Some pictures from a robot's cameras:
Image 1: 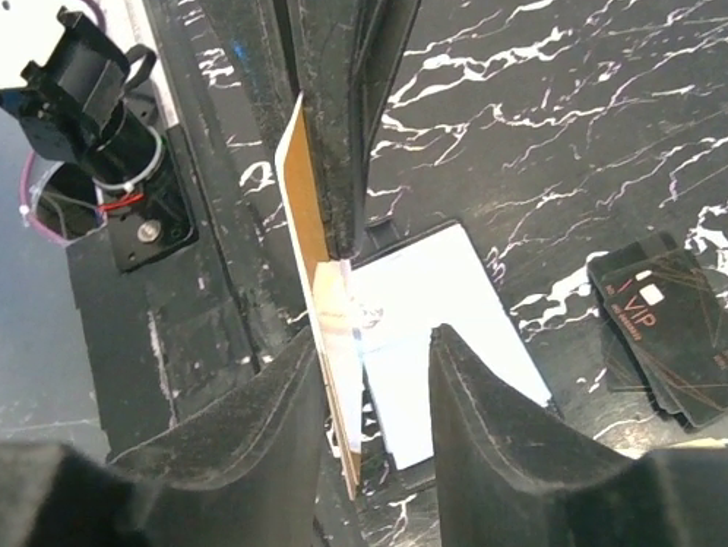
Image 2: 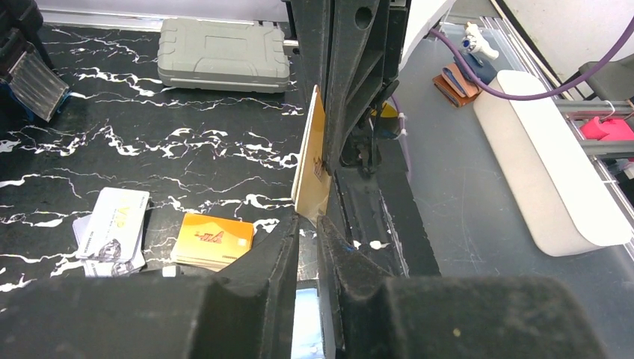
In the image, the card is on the left.
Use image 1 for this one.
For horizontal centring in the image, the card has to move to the left.
